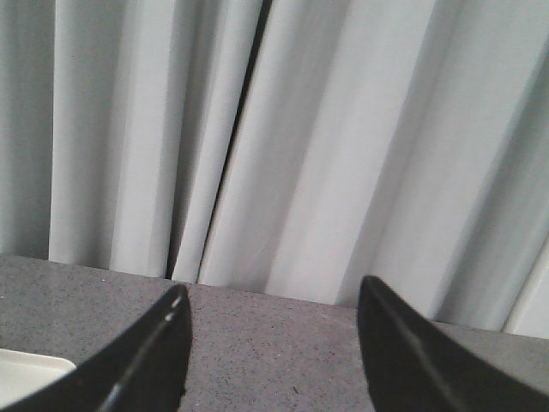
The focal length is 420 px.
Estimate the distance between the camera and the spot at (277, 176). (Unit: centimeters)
65.6 centimeters
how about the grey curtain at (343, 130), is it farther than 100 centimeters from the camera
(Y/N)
N
